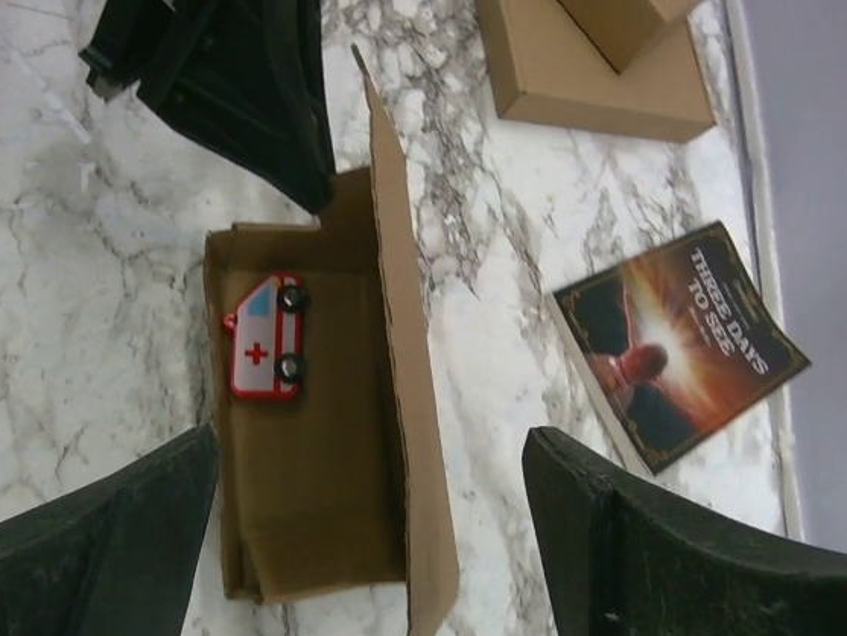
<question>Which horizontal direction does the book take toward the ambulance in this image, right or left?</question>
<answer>left</answer>
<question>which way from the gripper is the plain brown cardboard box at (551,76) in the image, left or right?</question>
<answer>right</answer>
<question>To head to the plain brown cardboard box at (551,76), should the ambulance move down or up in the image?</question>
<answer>up</answer>
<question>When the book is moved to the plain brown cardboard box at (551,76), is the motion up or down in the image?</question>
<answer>up</answer>
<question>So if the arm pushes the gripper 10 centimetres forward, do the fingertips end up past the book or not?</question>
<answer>no</answer>
